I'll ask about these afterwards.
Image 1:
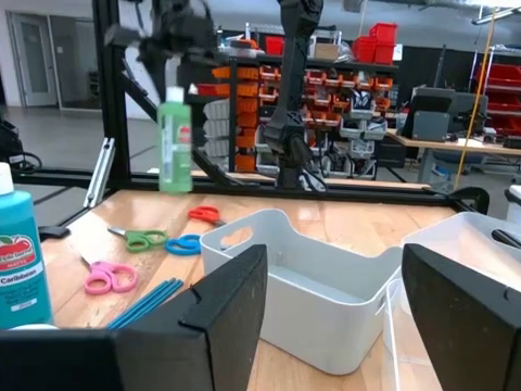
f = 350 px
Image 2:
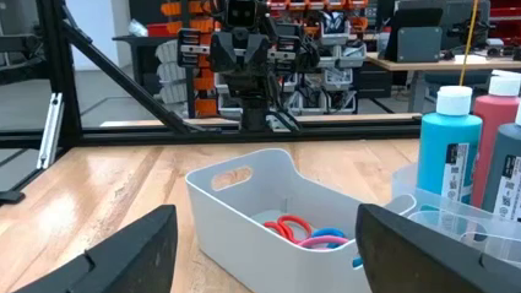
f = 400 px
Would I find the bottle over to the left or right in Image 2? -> right
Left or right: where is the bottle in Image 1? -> left
